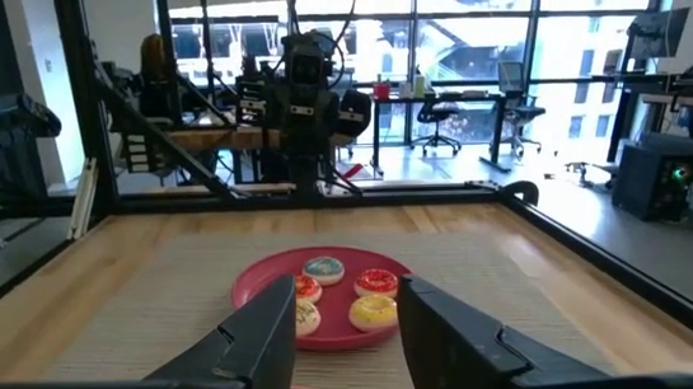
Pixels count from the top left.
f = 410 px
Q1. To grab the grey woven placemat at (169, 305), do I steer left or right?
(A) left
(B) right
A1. A

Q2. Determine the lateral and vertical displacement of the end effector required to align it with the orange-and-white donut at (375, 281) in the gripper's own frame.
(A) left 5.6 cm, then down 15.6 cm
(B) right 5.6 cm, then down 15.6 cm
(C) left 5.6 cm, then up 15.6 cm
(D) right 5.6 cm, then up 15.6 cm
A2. B

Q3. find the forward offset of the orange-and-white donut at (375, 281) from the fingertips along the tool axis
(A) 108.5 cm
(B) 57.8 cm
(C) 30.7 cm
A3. C

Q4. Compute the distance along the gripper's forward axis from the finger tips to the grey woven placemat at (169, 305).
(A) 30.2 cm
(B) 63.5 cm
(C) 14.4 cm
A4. A

